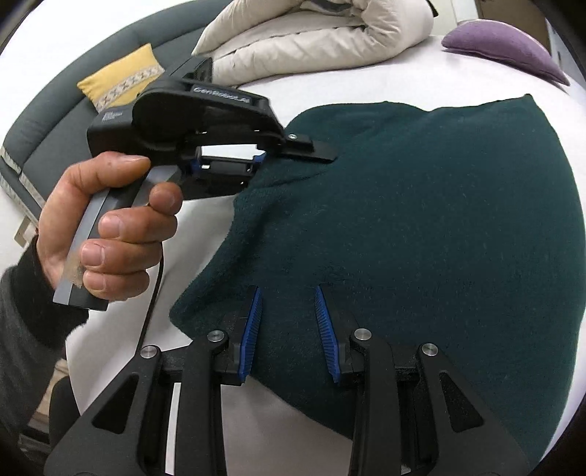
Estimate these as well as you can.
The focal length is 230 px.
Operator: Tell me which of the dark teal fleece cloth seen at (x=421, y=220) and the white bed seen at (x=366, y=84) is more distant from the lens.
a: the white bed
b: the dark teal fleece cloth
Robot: a
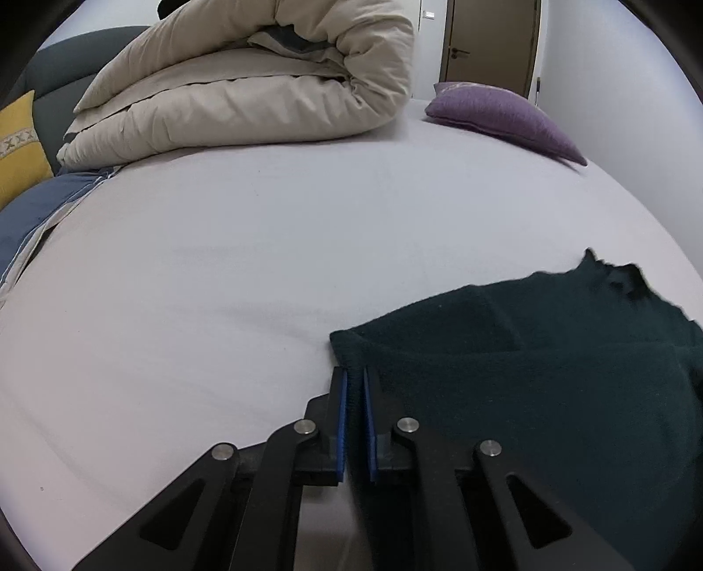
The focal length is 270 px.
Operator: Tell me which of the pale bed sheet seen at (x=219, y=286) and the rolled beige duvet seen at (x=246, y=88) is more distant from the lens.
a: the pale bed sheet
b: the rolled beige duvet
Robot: b
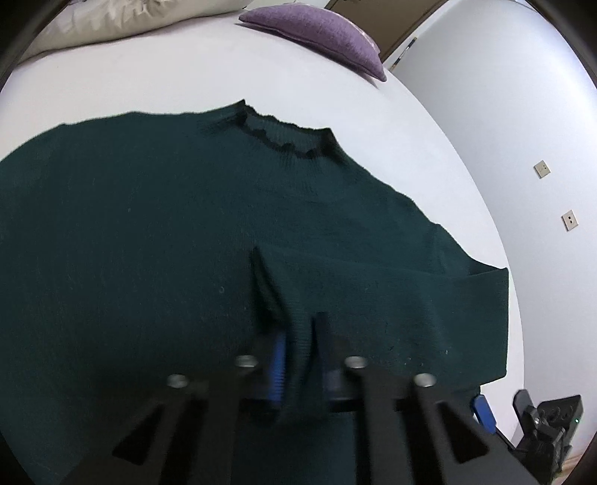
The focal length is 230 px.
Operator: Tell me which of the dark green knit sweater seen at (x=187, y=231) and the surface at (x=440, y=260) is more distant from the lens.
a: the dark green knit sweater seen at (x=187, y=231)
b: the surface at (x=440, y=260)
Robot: b
